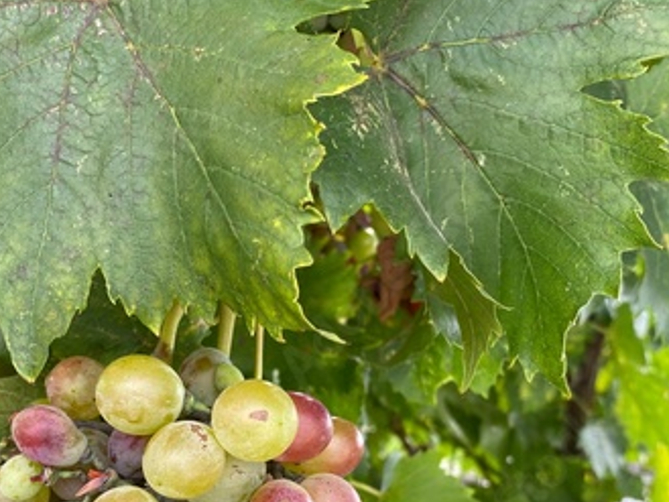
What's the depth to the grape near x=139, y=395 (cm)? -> 42.1
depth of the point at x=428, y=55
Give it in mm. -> 465
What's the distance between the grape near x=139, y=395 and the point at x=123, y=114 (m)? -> 0.072
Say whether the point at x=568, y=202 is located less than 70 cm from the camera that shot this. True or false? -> True.
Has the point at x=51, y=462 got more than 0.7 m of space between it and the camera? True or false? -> False.
